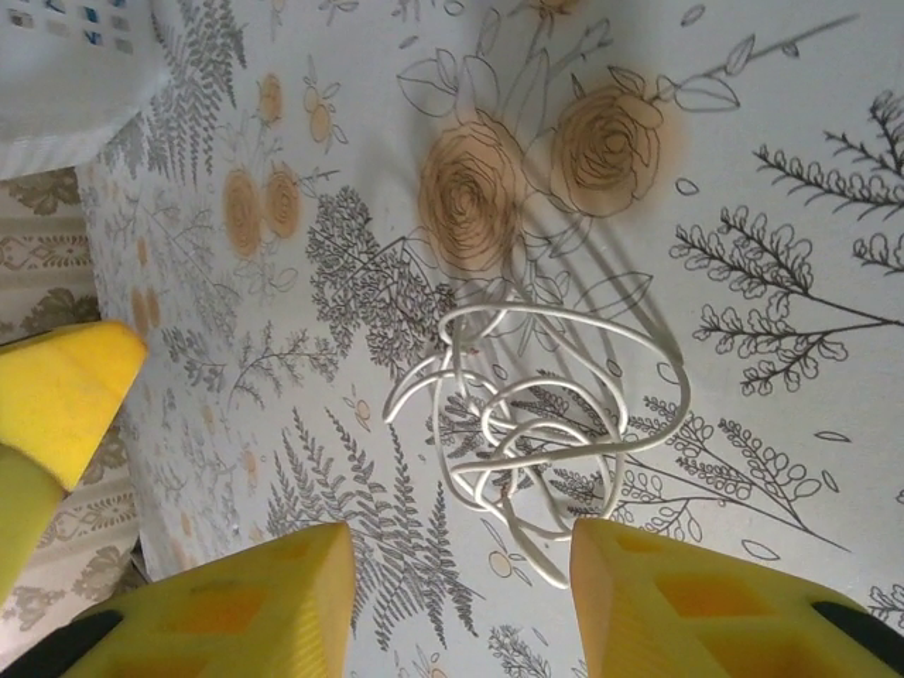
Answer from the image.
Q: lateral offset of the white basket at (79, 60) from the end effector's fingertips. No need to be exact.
17 centimeters to the left to line up with the white basket at (79, 60).
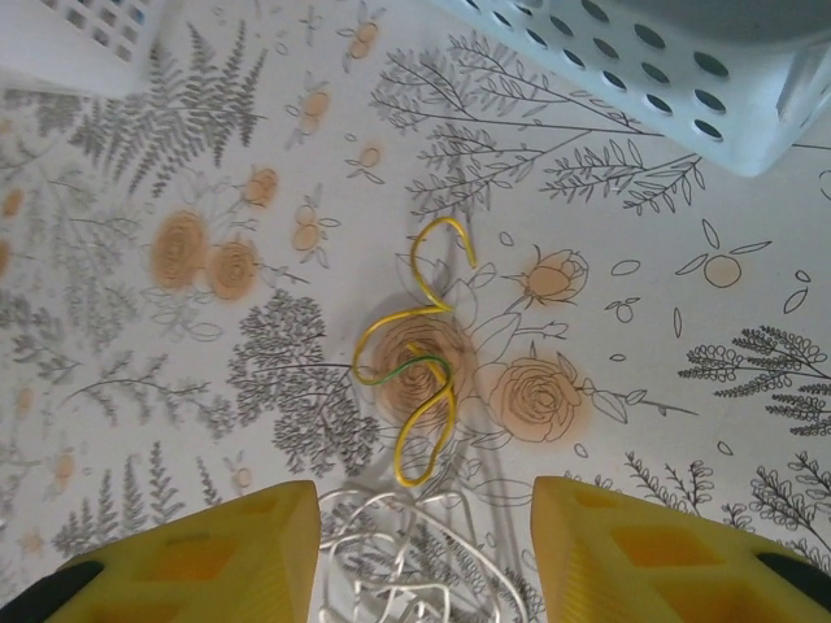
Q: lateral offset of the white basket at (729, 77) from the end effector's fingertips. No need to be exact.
6 centimeters to the right to line up with the white basket at (729, 77).
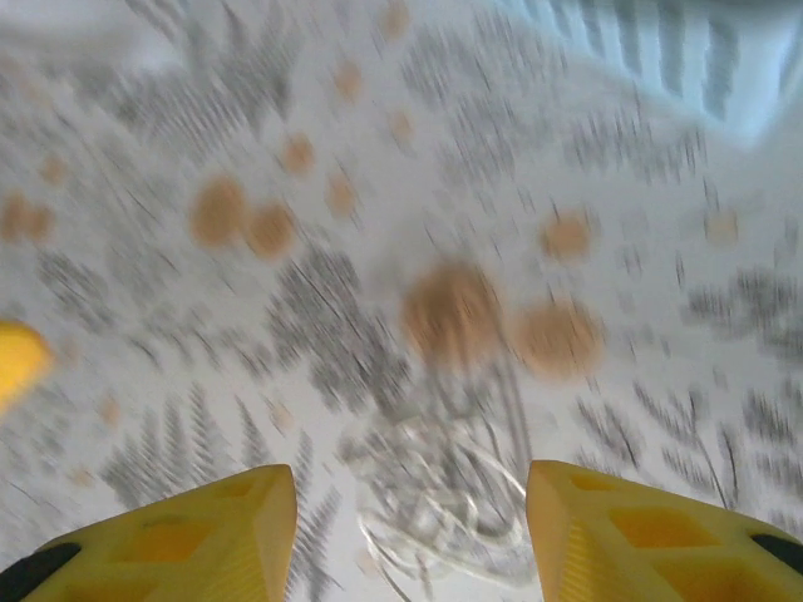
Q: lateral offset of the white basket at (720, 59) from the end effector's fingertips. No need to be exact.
11 centimeters to the right to line up with the white basket at (720, 59).
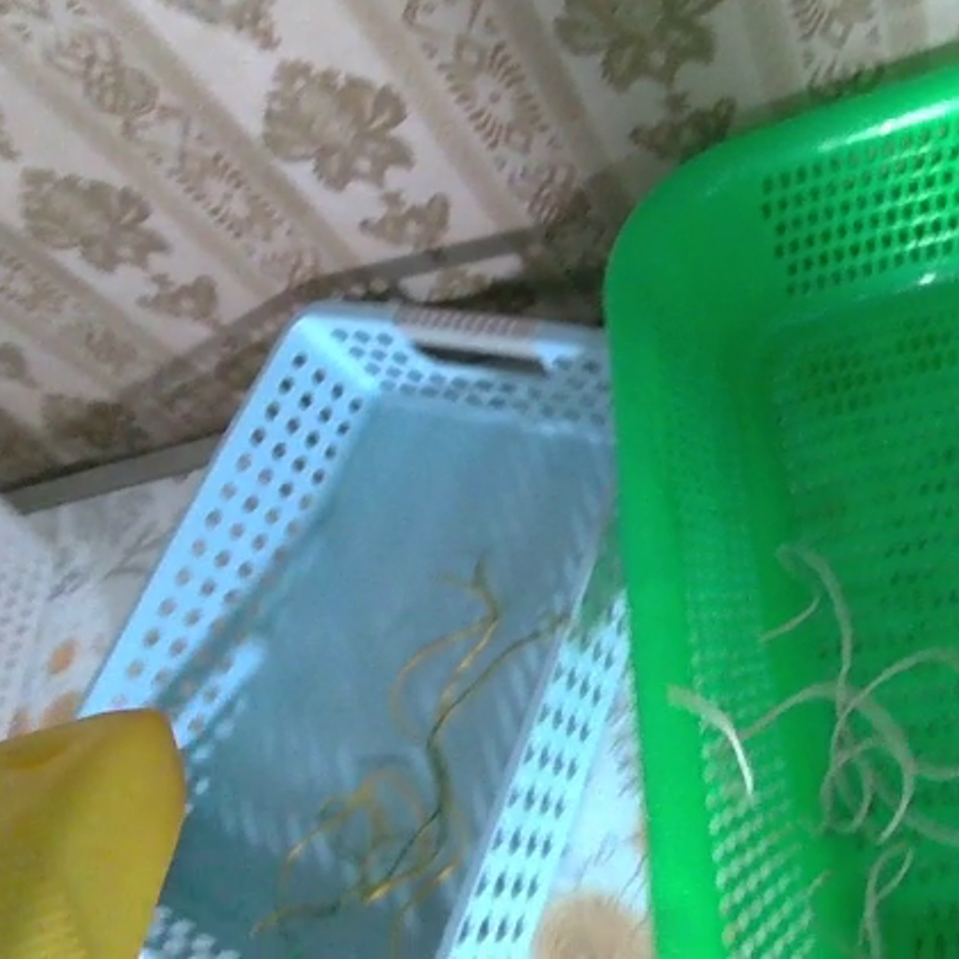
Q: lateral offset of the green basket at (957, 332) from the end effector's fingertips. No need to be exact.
17 centimeters to the right to line up with the green basket at (957, 332).
